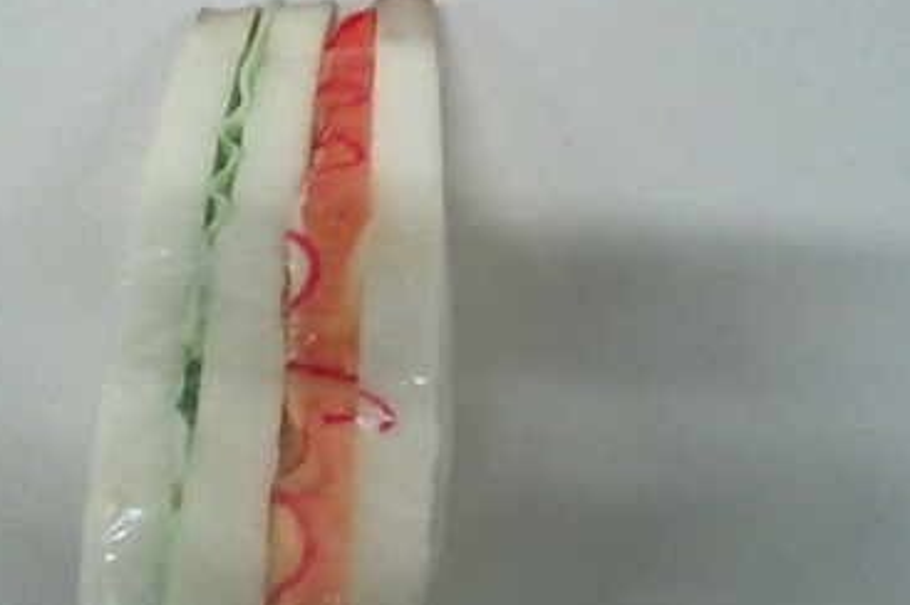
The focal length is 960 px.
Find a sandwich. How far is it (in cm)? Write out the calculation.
Position in the image: (266, 469)
Endpoints: (90, 449), (448, 485)
Apparent size = √((448 - 90)² + (485 - 449)²) = 360 px
Real size ≈ 5.2 cm
Distance from the camera = focal length · real size / apparent size = 960 · 5.2 / 360 = 13.9 cm
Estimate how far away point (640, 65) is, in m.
0.18
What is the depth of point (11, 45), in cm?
19.1
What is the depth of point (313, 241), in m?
0.15
